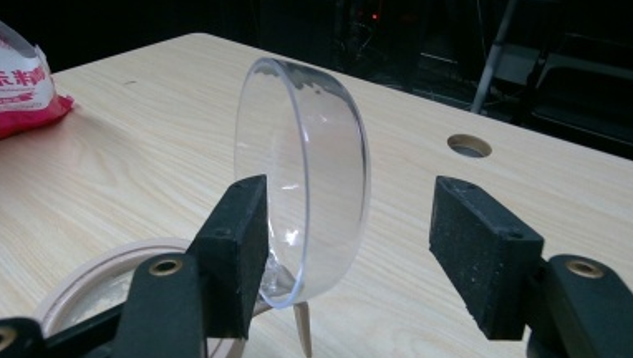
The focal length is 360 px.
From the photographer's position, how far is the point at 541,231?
309 mm

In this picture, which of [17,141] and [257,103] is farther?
[17,141]

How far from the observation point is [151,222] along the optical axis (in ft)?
0.986

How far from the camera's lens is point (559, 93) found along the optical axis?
987mm

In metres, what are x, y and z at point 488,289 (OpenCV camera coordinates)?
(0.035, 0.023, 0.073)

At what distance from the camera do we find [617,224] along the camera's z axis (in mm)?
319

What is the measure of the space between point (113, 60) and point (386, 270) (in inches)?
21.28

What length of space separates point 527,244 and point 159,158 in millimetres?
365

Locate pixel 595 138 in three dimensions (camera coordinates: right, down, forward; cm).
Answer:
(69.6, -10.1, 88.6)

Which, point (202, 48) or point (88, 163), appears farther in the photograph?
point (202, 48)

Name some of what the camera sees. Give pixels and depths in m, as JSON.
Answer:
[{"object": "upright lid", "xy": [309, 181], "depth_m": 0.080}]

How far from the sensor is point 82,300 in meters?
0.148

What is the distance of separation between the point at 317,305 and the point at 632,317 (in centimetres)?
21.0

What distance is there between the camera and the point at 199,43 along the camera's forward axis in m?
0.639

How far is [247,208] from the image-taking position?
8.2 centimetres

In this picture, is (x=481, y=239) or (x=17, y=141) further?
(x=17, y=141)

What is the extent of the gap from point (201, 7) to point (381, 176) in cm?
135.4

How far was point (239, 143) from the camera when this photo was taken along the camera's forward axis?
148 mm
